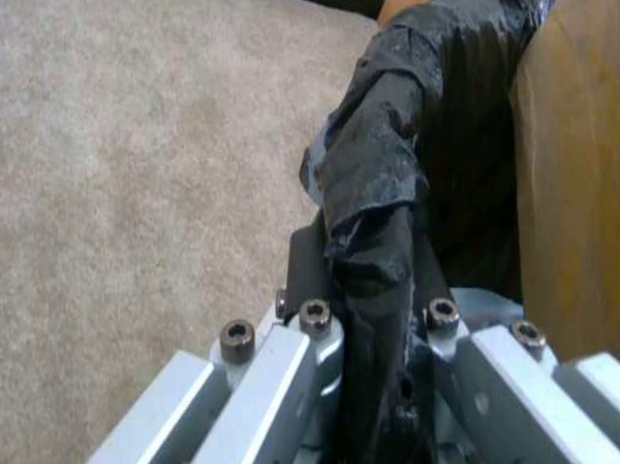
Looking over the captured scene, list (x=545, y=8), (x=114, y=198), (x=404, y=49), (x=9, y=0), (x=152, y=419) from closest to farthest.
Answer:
(x=152, y=419), (x=404, y=49), (x=545, y=8), (x=114, y=198), (x=9, y=0)

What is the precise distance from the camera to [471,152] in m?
0.162

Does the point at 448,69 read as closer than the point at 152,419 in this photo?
No

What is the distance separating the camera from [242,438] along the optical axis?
0.065 meters

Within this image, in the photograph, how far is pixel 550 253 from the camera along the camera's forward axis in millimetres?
133

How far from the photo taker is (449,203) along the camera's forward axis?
0.571 feet

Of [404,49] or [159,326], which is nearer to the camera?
[404,49]

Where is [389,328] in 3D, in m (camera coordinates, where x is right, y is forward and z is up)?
(0.019, 0.093, -0.017)

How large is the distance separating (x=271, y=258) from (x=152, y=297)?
164mm

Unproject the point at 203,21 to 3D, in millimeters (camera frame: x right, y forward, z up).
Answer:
(-214, 786, 321)

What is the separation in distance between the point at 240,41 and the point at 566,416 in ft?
2.699

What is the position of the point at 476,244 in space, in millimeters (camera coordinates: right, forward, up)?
(80, 184, -4)

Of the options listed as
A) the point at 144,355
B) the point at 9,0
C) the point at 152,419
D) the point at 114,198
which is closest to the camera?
the point at 152,419

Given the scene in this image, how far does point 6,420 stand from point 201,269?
221mm

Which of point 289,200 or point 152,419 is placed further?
point 289,200

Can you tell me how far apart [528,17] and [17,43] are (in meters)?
0.694

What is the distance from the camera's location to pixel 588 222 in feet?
0.390

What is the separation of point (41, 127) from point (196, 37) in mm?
321

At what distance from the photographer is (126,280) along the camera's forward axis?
0.463 metres

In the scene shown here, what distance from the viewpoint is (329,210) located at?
4.21 inches

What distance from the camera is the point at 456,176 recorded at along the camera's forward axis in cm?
16.7

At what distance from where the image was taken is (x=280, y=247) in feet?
1.870

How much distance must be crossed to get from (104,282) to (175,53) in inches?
15.07
